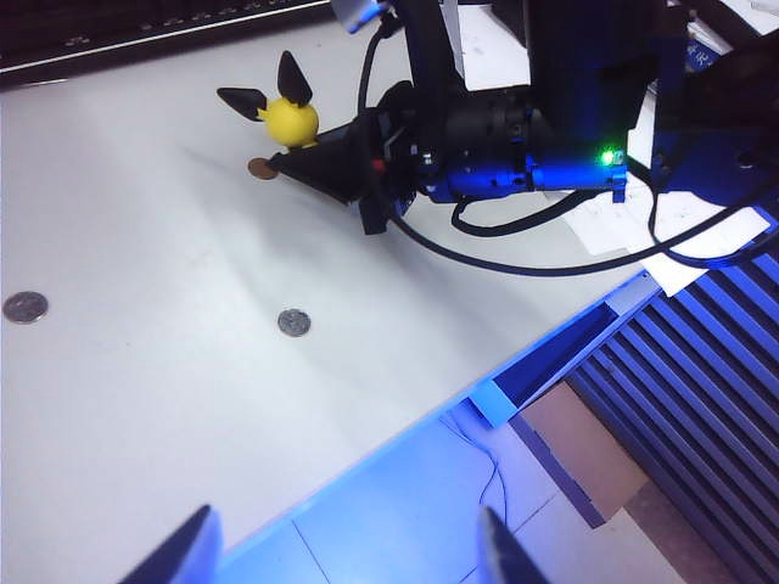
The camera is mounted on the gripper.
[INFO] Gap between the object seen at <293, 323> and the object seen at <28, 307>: 11 cm
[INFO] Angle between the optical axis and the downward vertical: 41°
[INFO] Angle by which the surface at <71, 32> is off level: 66°
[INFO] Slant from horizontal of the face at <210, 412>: 0°
